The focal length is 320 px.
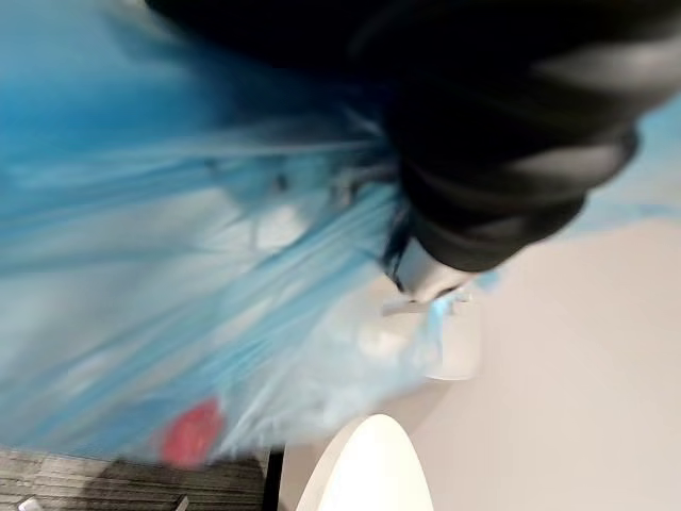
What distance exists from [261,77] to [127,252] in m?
0.07

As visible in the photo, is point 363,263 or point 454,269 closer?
point 454,269

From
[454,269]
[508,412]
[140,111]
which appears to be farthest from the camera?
[508,412]

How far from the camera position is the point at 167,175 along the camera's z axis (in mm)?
97

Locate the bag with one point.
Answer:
(213, 319)

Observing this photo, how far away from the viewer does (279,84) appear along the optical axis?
8.5cm

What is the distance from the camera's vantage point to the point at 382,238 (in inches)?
3.99

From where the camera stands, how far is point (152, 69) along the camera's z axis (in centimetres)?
8.9

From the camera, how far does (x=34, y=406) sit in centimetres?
9.9

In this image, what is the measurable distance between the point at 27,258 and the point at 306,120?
0.09m

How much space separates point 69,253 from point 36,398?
4.7 centimetres

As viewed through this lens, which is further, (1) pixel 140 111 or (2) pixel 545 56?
(1) pixel 140 111

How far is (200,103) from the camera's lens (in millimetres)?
92

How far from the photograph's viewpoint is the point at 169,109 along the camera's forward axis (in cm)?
9.2

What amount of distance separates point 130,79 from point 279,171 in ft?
0.15

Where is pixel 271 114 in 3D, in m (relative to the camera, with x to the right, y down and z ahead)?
(-0.022, -0.042, 0.091)

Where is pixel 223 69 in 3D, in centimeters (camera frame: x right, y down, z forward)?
(-3.4, -5.3, 8.7)

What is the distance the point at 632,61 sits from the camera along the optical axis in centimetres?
3.3
